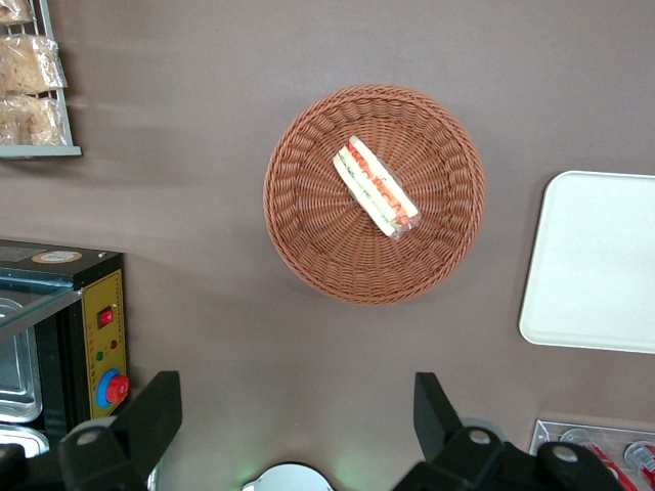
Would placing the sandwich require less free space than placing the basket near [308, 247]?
yes
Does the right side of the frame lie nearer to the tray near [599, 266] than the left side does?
yes
